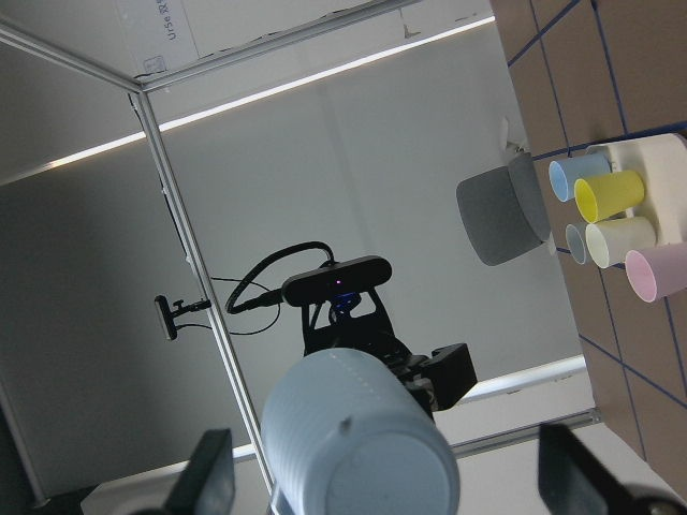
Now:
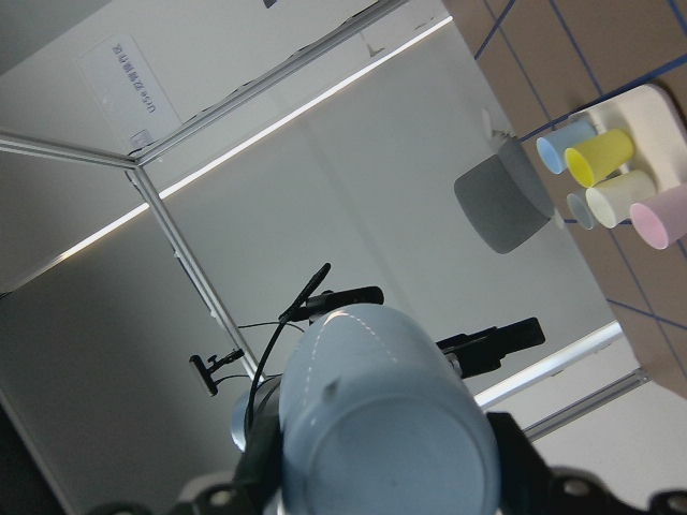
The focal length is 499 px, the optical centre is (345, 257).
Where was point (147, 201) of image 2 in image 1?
[145, 130]
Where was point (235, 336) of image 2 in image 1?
[206, 286]
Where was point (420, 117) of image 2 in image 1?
[439, 111]
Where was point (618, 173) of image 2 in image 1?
[623, 215]
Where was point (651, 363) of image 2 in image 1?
[606, 405]
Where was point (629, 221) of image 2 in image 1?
[622, 266]
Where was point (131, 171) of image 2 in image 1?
[135, 95]
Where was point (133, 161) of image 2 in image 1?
[139, 85]
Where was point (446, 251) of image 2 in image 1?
[432, 250]
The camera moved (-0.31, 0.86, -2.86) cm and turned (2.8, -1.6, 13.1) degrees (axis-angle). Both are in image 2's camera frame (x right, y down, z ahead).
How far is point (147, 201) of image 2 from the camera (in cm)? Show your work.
In image 1: (145, 130)
Lens distortion: small
With the camera's turn undone = (145, 130) rotated by (-2.8, 1.6, -13.1) degrees = (142, 203)
Parallax in x = 142 − 147 = -5 px, too small to triangulate
Depth by eye ≈ 137.6 cm
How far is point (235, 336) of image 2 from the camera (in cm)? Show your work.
In image 1: (206, 286)
Lens distortion: small
With the camera's turn undone = (206, 286) rotated by (-2.8, 1.6, -13.1) degrees = (233, 339)
Parallax in y = 339 − 336 = 3 px, too small to triangulate
Depth by eye ≈ 138.6 cm
